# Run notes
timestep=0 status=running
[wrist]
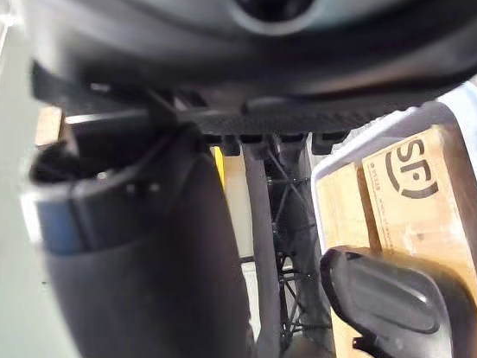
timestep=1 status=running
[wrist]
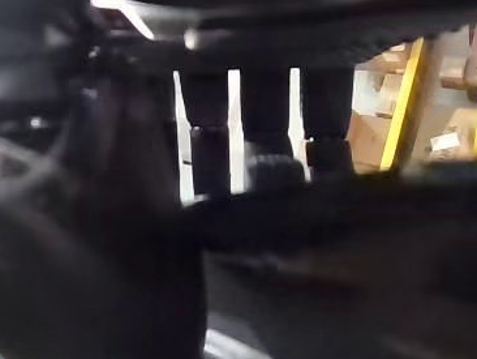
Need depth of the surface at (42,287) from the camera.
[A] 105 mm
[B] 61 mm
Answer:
[B]
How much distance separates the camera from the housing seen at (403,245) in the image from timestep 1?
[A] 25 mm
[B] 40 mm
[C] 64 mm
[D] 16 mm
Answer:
[C]
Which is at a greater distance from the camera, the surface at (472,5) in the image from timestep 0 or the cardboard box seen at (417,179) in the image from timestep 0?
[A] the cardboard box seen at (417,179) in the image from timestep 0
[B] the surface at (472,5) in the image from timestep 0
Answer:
[A]
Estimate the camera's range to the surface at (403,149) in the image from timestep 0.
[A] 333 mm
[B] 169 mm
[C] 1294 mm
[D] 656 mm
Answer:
[A]
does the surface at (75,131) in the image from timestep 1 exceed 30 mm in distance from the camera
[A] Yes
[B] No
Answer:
[A]
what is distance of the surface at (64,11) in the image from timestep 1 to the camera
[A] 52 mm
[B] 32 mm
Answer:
[A]
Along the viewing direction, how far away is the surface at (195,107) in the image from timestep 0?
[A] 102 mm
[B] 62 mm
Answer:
[B]
